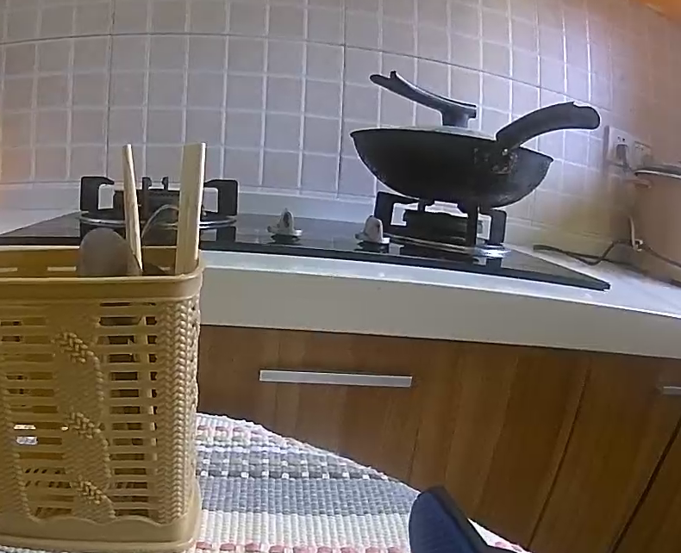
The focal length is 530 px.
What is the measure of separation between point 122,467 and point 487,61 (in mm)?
1084

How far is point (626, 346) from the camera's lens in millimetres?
527

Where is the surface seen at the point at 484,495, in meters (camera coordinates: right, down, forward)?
(0.175, 0.238, 0.557)

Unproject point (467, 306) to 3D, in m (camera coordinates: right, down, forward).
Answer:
(0.117, 0.024, 0.476)

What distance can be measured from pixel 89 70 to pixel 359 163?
1.811 feet

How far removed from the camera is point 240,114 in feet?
3.185

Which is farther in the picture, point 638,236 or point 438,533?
point 638,236

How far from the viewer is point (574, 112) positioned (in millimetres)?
472

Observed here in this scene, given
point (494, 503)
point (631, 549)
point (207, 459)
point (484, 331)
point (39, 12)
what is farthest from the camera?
point (39, 12)

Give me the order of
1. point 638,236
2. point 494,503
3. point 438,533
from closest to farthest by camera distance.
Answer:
1. point 438,533
2. point 494,503
3. point 638,236

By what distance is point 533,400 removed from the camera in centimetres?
53.7

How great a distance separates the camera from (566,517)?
1.965ft

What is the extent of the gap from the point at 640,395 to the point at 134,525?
58.7cm

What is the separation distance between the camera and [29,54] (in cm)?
85.4

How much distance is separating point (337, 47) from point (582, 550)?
0.949m

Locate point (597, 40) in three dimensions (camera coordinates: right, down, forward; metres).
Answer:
(0.654, -0.575, 1.089)

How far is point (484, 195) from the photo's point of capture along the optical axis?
71.9 cm

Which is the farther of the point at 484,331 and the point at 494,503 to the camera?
the point at 494,503

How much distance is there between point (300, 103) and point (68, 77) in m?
0.451

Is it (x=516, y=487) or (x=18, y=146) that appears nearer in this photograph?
(x=516, y=487)

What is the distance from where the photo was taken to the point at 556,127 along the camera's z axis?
1.701ft

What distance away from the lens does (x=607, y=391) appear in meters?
0.556

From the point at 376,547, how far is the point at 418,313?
239mm
